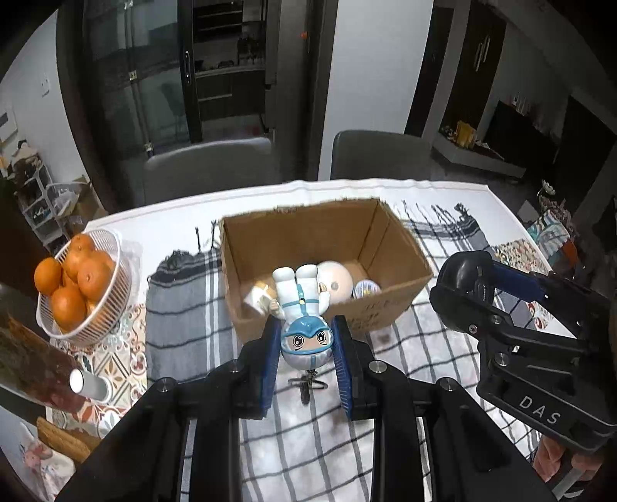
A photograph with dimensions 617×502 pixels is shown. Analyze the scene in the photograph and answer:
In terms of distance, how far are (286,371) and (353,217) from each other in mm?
248

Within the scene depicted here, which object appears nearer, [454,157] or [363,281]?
[363,281]

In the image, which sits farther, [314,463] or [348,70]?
[348,70]

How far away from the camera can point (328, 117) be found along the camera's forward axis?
1.21m

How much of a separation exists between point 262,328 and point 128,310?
12.29 inches

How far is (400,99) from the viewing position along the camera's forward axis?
1154 millimetres

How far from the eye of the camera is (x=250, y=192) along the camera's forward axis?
55.9cm

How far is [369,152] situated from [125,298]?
0.72m

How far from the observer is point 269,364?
3.40 inches

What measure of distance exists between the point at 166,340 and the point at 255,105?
3.16 metres

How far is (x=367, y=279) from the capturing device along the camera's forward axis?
41.6 centimetres

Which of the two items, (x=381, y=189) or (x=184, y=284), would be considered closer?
(x=184, y=284)

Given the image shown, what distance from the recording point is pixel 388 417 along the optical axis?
0.06 m

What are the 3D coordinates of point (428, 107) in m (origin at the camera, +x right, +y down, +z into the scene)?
(1.521, -1.915, 2.185)

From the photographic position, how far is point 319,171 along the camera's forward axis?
1.52 m

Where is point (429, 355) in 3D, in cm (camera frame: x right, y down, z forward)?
(20.7, 15.5, 33.9)

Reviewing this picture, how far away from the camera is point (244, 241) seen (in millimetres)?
326

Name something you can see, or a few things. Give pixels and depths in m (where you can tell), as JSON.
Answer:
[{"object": "open cardboard box", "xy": [390, 305], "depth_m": 0.273}, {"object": "white cylinder", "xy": [91, 384]}, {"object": "small round tin", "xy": [366, 288]}]
